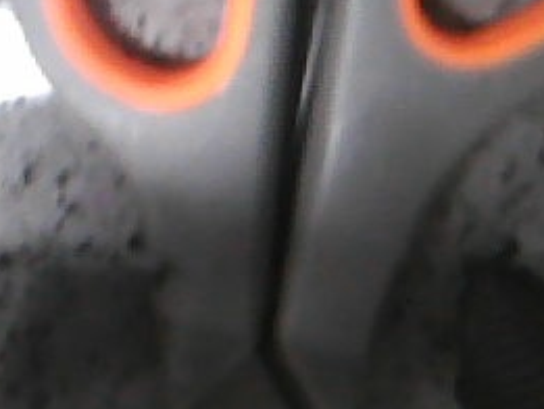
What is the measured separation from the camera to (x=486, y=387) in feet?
0.368

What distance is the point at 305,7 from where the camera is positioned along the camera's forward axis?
4.59 inches

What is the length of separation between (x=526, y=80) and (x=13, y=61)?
0.060 metres

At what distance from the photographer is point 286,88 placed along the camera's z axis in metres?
0.116

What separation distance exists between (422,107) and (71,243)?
0.046 m

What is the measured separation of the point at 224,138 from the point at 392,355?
0.038 meters

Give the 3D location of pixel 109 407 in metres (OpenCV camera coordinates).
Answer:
(-0.021, 0.025, 0.133)

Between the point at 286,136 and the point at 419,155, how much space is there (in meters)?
0.015

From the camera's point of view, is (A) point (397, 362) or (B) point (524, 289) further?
(A) point (397, 362)

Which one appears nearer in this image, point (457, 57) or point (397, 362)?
point (457, 57)

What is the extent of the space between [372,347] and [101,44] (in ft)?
0.160

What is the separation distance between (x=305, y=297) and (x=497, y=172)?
2.8cm

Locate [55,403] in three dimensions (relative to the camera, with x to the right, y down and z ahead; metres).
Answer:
(-0.027, 0.025, 0.132)

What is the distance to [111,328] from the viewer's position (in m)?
0.130

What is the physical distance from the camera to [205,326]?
0.407 feet

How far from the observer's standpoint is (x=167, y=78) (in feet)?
0.377

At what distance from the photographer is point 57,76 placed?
0.373 ft

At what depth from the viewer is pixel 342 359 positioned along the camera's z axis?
0.125 meters

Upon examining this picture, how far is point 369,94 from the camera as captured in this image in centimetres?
11.6

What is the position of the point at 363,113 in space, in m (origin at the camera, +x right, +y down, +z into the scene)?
(0.011, -0.010, 0.117)

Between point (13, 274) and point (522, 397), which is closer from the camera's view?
point (522, 397)
